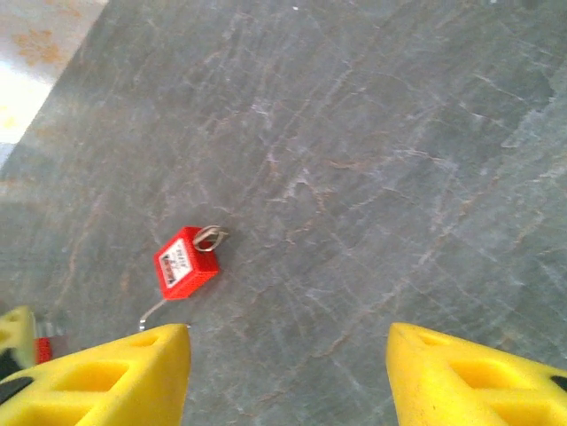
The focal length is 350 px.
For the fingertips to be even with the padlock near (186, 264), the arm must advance 0.137 m.
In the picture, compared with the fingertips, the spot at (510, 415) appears lower.
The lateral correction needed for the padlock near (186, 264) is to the left.
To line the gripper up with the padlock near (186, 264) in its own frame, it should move 0.072 m to the left and 0.071 m down.
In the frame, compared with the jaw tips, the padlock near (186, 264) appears higher.
